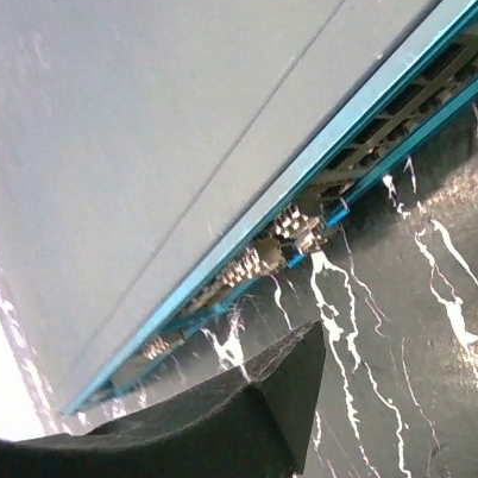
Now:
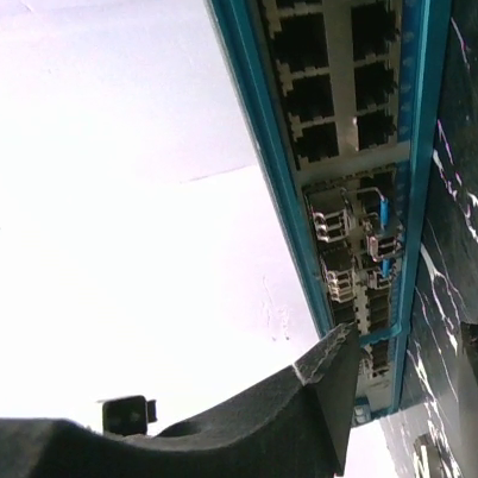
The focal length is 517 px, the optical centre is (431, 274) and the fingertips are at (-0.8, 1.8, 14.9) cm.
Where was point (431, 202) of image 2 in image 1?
[354, 210]
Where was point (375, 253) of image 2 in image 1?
[305, 248]
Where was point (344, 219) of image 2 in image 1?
[314, 221]
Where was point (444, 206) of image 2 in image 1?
[383, 220]
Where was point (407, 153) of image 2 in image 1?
[364, 173]
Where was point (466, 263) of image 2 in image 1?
[399, 268]
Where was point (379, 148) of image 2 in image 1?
[359, 167]
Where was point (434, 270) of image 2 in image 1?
[328, 264]
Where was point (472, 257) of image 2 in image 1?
[411, 265]
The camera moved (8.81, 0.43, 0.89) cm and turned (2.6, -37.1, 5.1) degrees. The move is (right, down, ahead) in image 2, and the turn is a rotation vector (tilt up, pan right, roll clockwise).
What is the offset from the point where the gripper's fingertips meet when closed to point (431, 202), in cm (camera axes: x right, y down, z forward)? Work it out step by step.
Same point in image 1: (354, 210)
Lens distortion: small
With the camera's turn undone = (354, 210) rotated by (-2.6, 37.1, -5.1) degrees = (707, 219)
Shift in x = 707 - 431 = 276 px
Pixels from centre = 707 - 431 = 276 px
Depth = (focal length · move right - pixels from centre · move ahead) / shift = (517 · 8.81 - 276 · 0.89) / 276 = (4554.77 - 245.64) / 276 = 4309.13 / 276 = 15.6 cm
Right of the camera = (x - centre x) · depth / focal length = (431 - 431) · 15.6 / 517 = 0.0 cm
Down from the camera = (y - centre y) · depth / focal length = (202 - 274) · 15.6 / 517 = -2.2 cm
From the fingertips = (right, down, depth) - fingertips = (0.0, -2.2, 15.6) - (-0.8, 1.8, 14.9) = (0.8, -4.0, 0.7) cm
Would the fingertips close on that exact spot? no
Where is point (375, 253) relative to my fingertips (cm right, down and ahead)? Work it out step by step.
Same point in image 1: (305, 248)
Lens distortion: small
With the camera's turn undone = (305, 248) rotated by (-2.6, 37.1, -5.1) degrees = (653, 267)
Shift in x = 653 - 375 = 278 px
Pixels from centre = 653 - 431 = 222 px
Depth = (focal length · move right - pixels from centre · move ahead) / shift = (517 · 8.81 - 222 · 0.89) / 278 = (4554.77 - 197.58) / 278 = 4357.19 / 278 = 15.7 cm
Right of the camera = (x - centre x) · depth / focal length = (375 - 431) · 15.7 / 517 = -1.7 cm
Down from the camera = (y - centre y) · depth / focal length = (253 - 274) · 15.7 / 517 = -0.6 cm
From the fingertips = (right, down, depth) - fingertips = (-1.7, -0.6, 15.7) - (-0.8, 1.8, 14.9) = (-0.9, -2.4, 0.8) cm
Would the fingertips close on that exact spot? no
